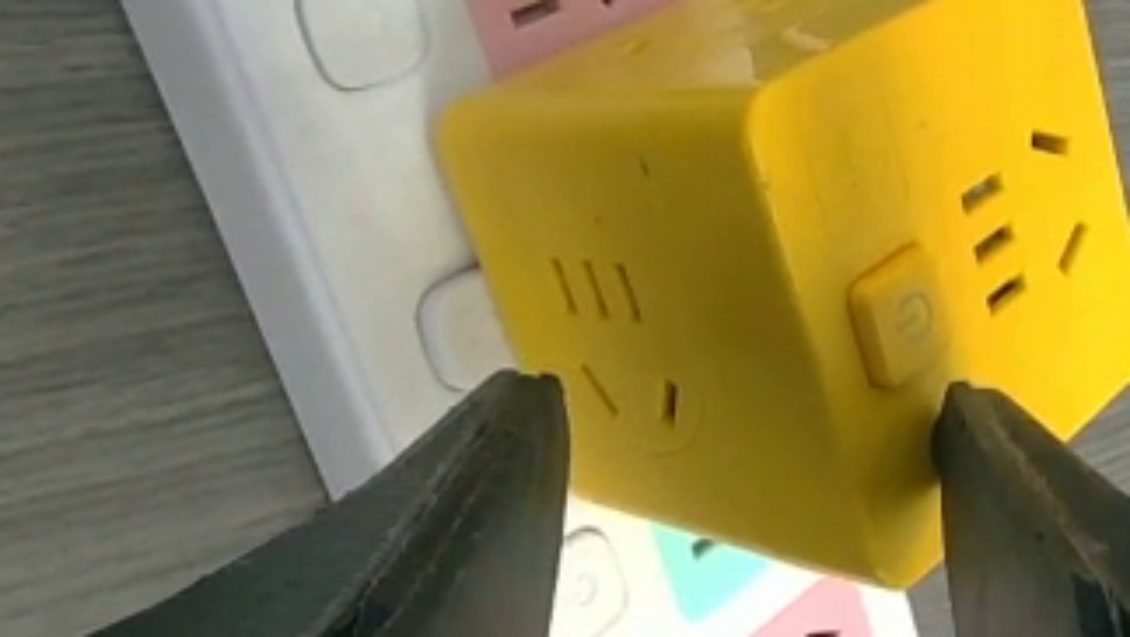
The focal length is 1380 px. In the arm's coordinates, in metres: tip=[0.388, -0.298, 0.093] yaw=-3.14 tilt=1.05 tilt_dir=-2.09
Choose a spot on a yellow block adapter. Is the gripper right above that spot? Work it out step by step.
Yellow block adapter: at (809, 201)
Spot straight below the gripper: (745, 414)
Offset right in the image: about -0.002 m
Offset up in the image: about 0.023 m
Image right, in the arm's axes = (cos(yaw), sin(yaw)) = (cos(-3.14), sin(-3.14)) = (-1.000, -0.002)
Image up, in the arm's axes = (-sin(yaw), cos(yaw)) = (0.002, -1.000)
Move = offset right * image right + offset up * image up = -0.002 * (-1.000, -0.002) + 0.023 * (0.002, -1.000) = (0.002, -0.023) m
New position = tip + move = (0.388, -0.298) + (0.002, -0.023) = (0.390, -0.321) m
Distance to move = sqrt(0.002^2 + (-0.023)^2) = 0.023 m
Lined up (within 0.02 m)? 0.023 >= 0.02, so no
